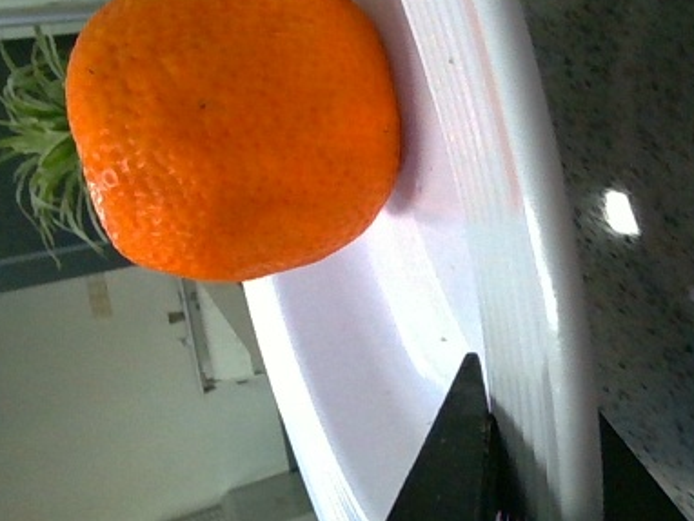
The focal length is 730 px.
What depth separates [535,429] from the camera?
0.232 feet

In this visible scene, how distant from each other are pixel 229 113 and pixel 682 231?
0.11m

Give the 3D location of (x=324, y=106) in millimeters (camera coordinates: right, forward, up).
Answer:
(-4, 131, 28)

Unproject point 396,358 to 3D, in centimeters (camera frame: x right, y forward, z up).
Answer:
(1.4, 19.8, -2.6)

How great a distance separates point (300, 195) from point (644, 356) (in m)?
0.11

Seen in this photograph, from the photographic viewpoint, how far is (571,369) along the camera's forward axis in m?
0.06

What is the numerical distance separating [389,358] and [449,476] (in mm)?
123

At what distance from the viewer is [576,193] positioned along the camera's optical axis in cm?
19.7

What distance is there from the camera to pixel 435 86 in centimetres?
7.2

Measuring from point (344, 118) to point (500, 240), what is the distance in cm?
7.2

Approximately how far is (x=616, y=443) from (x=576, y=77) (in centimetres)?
12.9

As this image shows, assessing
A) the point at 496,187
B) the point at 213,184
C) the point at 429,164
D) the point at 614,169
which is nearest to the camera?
the point at 496,187

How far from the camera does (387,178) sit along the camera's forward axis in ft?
0.49

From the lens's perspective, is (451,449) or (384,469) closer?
(451,449)

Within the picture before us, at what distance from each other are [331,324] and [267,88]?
0.10 metres

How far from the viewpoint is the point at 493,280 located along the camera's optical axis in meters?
0.07

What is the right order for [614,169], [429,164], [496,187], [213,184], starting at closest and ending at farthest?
[496,187] < [213,184] < [429,164] < [614,169]

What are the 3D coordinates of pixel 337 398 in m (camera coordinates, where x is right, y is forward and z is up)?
(-0.002, 0.208, -0.039)

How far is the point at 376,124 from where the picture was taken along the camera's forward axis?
14.1 cm

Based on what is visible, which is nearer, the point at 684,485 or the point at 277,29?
the point at 277,29

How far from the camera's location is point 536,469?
73 millimetres

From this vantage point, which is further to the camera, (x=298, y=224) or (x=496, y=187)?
(x=298, y=224)

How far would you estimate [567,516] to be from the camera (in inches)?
2.62
